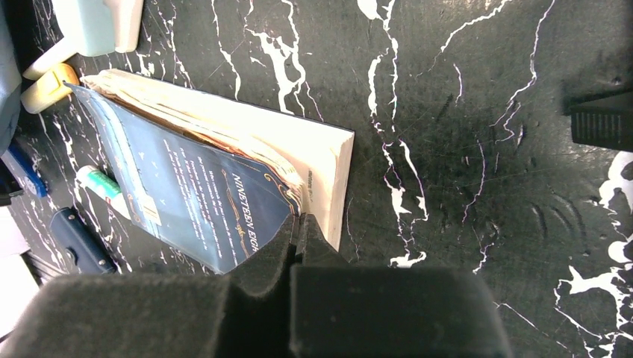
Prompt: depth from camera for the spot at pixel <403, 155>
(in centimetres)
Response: Around 16 centimetres.

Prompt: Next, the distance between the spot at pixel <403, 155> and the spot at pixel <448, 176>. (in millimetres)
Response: Around 23 millimetres.

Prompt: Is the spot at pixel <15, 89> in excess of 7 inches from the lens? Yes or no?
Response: Yes.

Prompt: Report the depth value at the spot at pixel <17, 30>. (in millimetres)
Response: Around 312 millimetres.

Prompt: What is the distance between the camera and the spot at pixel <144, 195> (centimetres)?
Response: Around 27 centimetres.

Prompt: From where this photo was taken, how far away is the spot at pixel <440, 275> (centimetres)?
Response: Around 3 centimetres.

